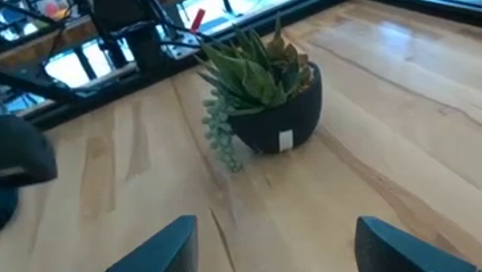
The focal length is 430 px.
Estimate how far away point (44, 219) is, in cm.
46.0
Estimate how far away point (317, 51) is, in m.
0.597
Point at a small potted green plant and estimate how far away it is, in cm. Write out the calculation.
Pixel: (265, 106)
Opposite edges: (237, 38), (281, 150)
Apparent span = √((281 - 237)² + (150 - 38)²) = 120 px
Real span ≈ 10.7 cm
Depth = focal length × real span / apparent span = 430 × 10.7 / 120 = 38.3 cm
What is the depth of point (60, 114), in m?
0.704
